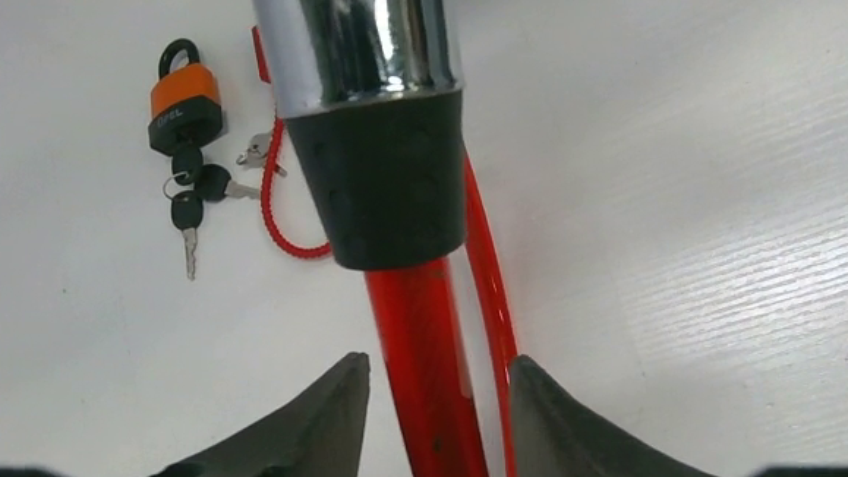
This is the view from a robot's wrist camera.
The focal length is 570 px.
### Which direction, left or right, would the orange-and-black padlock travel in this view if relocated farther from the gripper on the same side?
left

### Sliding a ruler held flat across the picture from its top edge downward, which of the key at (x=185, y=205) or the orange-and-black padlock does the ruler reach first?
the orange-and-black padlock

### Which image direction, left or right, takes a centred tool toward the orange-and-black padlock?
left

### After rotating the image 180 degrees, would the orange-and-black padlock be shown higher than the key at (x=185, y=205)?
no

